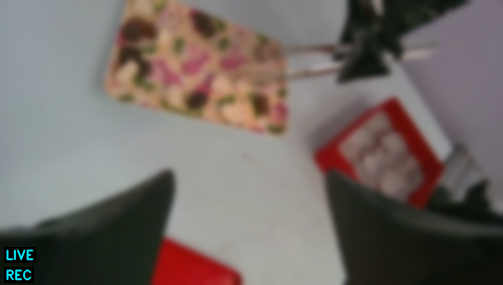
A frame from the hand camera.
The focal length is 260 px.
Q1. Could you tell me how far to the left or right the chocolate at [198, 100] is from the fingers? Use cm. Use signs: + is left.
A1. 8.3

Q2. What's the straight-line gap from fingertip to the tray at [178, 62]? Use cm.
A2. 33.2

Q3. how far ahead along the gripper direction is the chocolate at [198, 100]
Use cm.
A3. 22.6

